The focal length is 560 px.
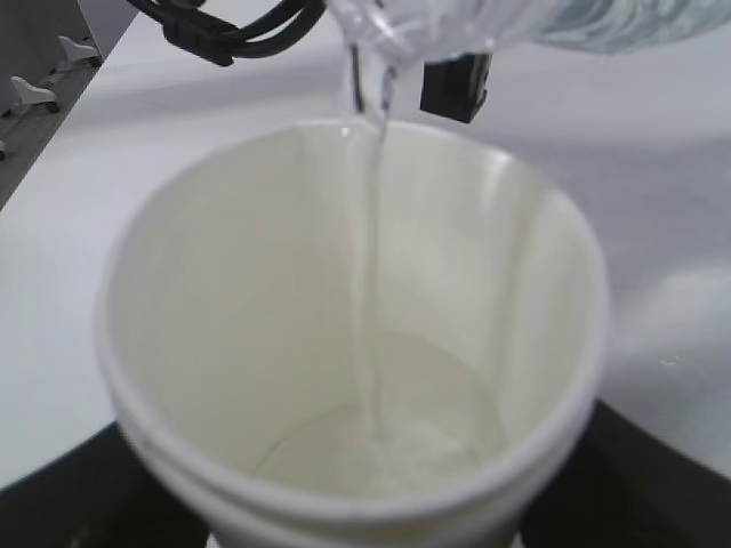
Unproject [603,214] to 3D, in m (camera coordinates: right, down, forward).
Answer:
(0.099, -0.017, 0.238)

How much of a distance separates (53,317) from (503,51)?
1.060 feet

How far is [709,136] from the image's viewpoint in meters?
0.273

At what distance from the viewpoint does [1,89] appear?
2047mm

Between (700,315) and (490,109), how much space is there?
0.179 metres

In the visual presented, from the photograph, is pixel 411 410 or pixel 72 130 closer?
pixel 411 410

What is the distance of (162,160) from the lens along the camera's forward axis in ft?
1.096

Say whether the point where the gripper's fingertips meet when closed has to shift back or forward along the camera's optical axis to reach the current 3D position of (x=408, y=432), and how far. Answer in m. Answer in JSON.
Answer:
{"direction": "forward", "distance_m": 0.031}

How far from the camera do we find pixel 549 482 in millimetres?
86

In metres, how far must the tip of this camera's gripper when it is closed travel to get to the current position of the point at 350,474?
0.041

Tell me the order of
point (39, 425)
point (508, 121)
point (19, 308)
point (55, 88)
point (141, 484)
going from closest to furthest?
point (141, 484)
point (39, 425)
point (19, 308)
point (508, 121)
point (55, 88)

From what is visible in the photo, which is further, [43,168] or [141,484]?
[43,168]

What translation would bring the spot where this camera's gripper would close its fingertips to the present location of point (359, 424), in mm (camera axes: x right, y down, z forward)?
(-1, 22, 36)

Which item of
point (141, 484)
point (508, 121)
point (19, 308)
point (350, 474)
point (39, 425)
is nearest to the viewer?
point (141, 484)

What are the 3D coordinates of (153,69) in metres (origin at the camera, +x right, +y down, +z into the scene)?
(-0.176, -0.151, 0.464)

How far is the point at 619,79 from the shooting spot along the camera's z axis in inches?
13.17

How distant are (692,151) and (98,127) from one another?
359mm

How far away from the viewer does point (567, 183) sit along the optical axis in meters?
0.258

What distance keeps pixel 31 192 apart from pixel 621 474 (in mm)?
344

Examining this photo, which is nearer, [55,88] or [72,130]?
[72,130]

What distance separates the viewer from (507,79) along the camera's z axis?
0.357 m

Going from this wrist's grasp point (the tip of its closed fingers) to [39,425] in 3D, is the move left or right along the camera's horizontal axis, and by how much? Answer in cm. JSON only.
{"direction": "left", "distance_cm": 11.0}

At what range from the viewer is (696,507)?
0.062 metres

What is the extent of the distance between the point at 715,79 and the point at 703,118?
1.94 inches

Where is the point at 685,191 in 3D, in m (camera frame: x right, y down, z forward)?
(0.136, -0.027, 0.242)

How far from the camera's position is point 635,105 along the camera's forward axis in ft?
1.007
